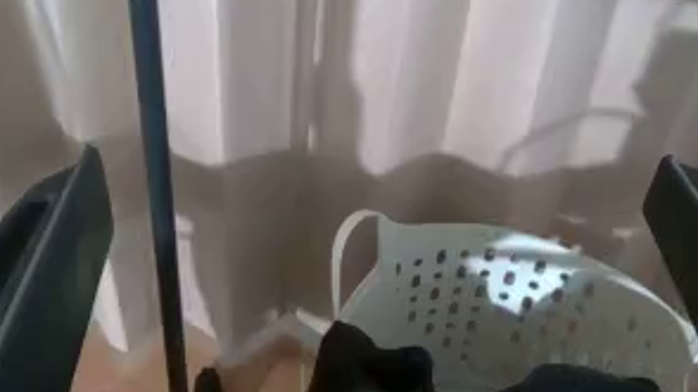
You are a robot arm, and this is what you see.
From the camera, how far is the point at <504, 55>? About 0.925 meters
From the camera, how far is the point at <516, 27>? About 0.899 meters
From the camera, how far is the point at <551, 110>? About 0.969 meters
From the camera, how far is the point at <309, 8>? About 0.924 meters
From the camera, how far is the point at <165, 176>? About 0.666 meters
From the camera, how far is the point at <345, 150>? About 1.027 meters
